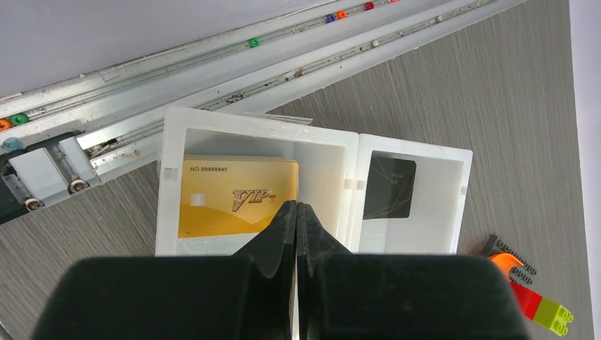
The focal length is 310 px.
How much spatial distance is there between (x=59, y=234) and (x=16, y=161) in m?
0.057

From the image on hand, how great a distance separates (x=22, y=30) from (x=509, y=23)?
1.629ft

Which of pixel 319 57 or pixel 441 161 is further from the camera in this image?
pixel 319 57

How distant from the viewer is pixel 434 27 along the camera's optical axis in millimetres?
340

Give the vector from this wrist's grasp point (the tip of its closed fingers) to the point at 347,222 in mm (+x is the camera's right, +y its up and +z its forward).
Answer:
(36, -17, 61)

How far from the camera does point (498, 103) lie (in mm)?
391

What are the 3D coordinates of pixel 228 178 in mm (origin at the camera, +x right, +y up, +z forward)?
(-51, -5, 216)

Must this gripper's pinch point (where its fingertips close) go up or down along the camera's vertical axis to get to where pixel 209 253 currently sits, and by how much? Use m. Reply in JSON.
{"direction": "down", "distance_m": 0.044}

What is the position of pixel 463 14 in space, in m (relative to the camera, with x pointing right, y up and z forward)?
(0.192, 0.184, 0.356)

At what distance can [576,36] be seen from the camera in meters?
0.456

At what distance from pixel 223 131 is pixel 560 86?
0.521 m

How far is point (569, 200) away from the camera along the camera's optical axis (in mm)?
505

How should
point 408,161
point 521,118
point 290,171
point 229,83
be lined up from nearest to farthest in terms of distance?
1. point 290,171
2. point 229,83
3. point 408,161
4. point 521,118

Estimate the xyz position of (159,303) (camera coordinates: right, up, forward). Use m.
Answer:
(-0.014, -0.013, 0.031)

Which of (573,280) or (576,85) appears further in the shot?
(573,280)

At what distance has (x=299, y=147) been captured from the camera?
247 mm

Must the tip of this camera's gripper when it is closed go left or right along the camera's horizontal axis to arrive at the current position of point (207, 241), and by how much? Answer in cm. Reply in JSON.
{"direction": "left", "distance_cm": 6.6}

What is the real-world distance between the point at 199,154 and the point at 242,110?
61 mm

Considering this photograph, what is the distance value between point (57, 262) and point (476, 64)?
1.479 feet

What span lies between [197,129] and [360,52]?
8.19 inches

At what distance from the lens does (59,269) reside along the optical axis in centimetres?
20.7

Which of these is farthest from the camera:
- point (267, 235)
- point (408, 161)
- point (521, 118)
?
point (521, 118)

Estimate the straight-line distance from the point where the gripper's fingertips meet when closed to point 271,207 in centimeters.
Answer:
8.6

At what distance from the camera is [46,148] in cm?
21.1

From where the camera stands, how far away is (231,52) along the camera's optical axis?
0.284 metres

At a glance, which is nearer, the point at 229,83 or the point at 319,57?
the point at 229,83

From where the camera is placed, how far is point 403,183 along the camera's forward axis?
287 millimetres
